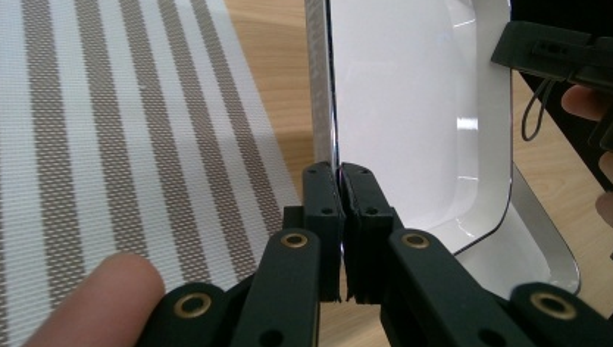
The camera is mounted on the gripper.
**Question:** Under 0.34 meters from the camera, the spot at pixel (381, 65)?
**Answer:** Yes

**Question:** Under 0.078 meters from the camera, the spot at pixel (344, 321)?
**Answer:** No

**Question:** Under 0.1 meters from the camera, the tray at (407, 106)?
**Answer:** No

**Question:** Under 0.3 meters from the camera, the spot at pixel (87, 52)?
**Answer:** Yes

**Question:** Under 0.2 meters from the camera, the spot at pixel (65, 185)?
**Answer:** Yes

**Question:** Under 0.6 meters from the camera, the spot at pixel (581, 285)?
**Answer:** Yes

